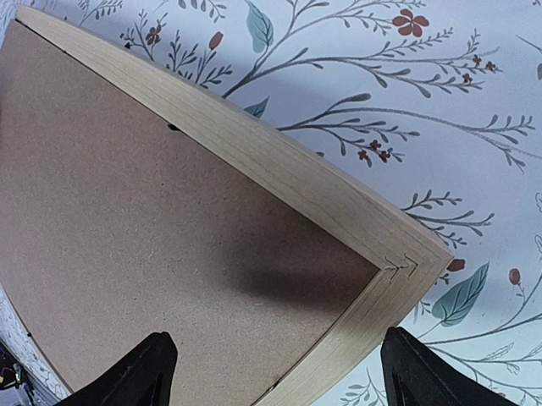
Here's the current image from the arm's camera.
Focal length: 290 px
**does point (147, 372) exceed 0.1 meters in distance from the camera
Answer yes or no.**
no

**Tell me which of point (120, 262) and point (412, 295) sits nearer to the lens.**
point (412, 295)

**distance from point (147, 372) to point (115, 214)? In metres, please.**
0.100 meters

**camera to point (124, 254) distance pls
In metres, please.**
0.149 meters

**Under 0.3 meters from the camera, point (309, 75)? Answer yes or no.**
yes

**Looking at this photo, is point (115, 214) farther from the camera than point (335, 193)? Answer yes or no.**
yes

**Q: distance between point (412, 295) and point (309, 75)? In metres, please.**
0.098 meters

